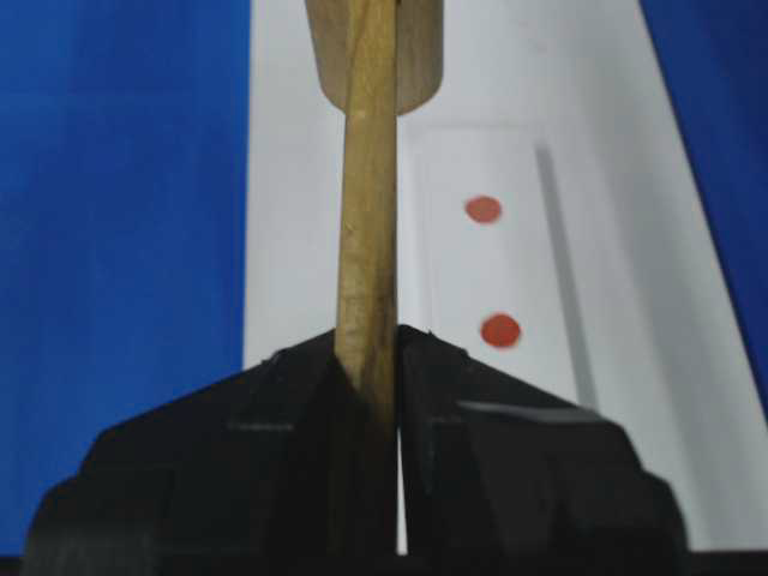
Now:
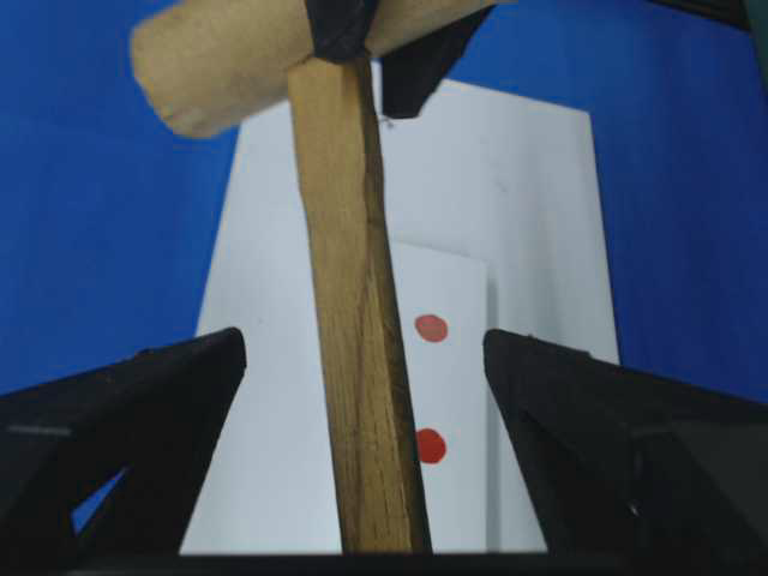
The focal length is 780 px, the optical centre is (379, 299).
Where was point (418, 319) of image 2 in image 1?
[468, 202]
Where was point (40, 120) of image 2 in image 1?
[60, 96]
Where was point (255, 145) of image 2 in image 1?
[272, 71]
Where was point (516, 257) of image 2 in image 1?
[566, 122]
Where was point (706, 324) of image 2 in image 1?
out of view
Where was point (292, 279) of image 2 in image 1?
[332, 194]
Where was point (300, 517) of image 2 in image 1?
hidden
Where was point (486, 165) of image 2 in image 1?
[517, 33]
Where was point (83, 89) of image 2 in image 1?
[95, 57]
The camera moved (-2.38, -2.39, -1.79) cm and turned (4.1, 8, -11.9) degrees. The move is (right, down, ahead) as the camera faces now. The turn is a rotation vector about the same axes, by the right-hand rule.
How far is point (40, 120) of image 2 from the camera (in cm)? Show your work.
In image 1: (60, 96)
Lens distortion: small
Corrected for the turn = (60, 96) rotated by (-4.1, -8, 11.9) degrees = (-20, 68)
Shift in x = -20 - 40 = -60 px
Pixels from centre = -20 - 379 = -399 px
Depth = (focal length * move right - pixels from centre * move ahead) / shift = (780 * (-2.38) - (-399) * (-1.79)) / (-60) = (-1856.4 - 714.21) / (-60) = -2570.61 / (-60) = 42.8 cm
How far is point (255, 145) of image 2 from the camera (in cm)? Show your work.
In image 1: (272, 71)
Lens distortion: small
Corrected for the turn = (272, 71) rotated by (-4.1, -8, 11.9) degrees = (207, 97)
Shift in x = 207 - 255 = -48 px
Pixels from centre = 207 - 379 = -172 px
Depth = (focal length * move right - pixels from centre * move ahead) / shift = (780 * (-2.38) - (-172) * (-1.79)) / (-48) = (-1856.4 - 307.88) / (-48) = -2164.28 / (-48) = 45.1 cm
